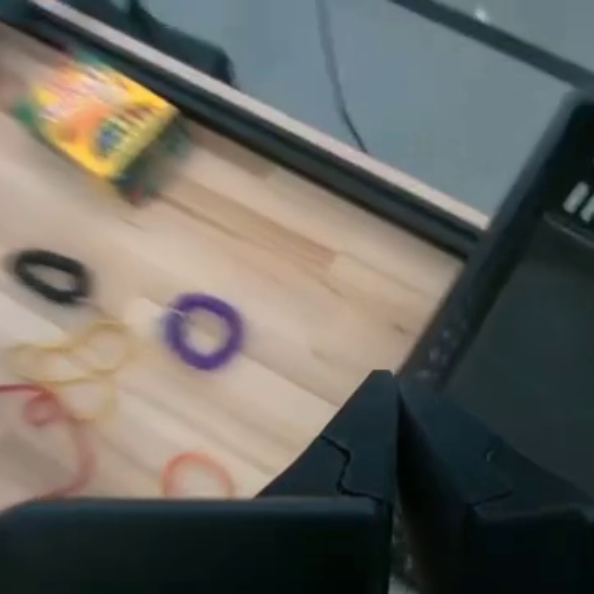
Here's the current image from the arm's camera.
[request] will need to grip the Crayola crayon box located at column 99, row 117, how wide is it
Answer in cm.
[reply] Approximately 10.5 centimetres.
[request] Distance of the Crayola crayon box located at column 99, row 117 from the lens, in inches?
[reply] It's about 15.0 inches away.
